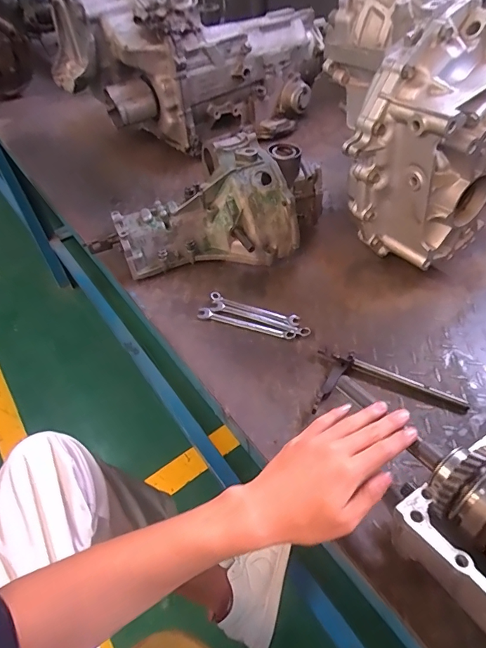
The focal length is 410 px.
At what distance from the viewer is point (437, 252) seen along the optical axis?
0.646 meters

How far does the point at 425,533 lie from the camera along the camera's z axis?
0.339 metres

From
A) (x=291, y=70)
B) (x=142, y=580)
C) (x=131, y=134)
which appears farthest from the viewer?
(x=131, y=134)

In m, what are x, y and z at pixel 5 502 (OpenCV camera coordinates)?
(-0.342, 0.258, 0.588)

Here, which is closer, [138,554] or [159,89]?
[138,554]

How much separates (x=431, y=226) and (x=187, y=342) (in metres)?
0.411

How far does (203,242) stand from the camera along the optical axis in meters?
0.740

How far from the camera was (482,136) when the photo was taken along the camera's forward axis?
523 millimetres

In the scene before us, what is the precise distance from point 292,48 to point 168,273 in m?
0.718

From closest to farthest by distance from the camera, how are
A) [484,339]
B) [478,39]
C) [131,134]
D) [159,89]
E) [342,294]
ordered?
[478,39], [484,339], [342,294], [159,89], [131,134]

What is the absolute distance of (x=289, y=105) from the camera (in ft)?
3.469

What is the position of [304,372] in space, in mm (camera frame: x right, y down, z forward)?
(87, 69, 578)

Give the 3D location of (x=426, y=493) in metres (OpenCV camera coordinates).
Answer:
(0.164, 0.152, 0.364)

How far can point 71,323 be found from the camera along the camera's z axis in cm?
160.1

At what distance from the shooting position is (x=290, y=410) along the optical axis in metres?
0.537

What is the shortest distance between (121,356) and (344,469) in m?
1.360

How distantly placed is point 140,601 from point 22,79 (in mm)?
1830

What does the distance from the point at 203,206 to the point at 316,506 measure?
534 mm

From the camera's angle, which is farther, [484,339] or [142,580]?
[484,339]

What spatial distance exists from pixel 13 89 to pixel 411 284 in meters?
1.512

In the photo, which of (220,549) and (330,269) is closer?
(220,549)

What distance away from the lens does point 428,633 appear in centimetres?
36.8

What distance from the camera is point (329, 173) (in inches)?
39.49
